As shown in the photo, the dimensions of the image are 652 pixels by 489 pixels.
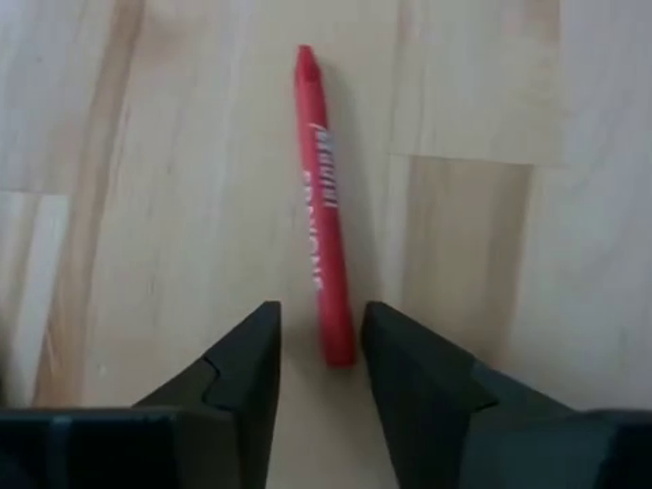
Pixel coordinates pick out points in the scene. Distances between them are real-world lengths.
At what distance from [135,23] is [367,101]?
0.244ft

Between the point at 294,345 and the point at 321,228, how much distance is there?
0.031 meters

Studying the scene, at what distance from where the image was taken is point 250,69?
126 millimetres

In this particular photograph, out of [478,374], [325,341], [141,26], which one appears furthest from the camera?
[141,26]

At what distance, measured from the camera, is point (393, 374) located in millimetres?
85

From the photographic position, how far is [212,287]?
0.115 m

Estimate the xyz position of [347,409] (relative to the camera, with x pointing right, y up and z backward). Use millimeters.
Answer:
(5, -41, -109)

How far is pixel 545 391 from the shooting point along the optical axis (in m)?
0.110

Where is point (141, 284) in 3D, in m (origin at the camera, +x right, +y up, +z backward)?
(-0.050, -0.011, -0.115)

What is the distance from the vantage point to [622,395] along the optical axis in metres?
0.110

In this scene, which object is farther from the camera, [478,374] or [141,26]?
[141,26]

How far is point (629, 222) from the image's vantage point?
117 mm

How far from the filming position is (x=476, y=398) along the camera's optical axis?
0.063m

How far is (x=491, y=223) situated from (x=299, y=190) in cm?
5.1

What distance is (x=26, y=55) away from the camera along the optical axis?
127 mm

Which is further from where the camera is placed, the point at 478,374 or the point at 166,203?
the point at 166,203

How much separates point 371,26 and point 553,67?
5.1 cm

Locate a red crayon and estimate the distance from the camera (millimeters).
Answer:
(319,204), 111 millimeters
